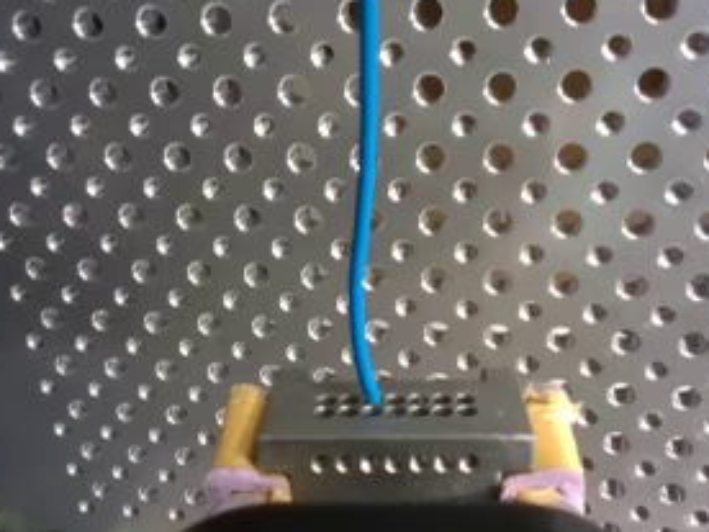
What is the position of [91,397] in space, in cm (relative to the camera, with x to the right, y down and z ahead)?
(-10.0, 5.0, 29.7)

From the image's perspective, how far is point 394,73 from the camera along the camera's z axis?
22.1 centimetres

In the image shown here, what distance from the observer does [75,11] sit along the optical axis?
0.23 m

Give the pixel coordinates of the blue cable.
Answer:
[363, 204]

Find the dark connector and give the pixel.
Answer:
(394,445)

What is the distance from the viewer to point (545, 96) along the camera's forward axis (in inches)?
8.48

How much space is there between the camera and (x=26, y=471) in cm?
32.2

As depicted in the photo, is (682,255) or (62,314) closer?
(682,255)

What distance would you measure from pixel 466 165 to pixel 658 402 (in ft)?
0.33

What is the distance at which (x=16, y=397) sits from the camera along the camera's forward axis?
30.5 cm

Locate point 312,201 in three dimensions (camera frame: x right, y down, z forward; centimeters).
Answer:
(-1.3, -2.0, 24.4)

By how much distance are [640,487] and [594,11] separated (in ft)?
0.53

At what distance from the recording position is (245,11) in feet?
0.73

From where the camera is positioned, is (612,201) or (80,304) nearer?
(612,201)

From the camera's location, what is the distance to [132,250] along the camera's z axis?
0.27 meters

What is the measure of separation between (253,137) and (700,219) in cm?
13.5

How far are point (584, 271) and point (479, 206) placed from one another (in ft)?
0.12

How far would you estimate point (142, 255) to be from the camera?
10.43 inches
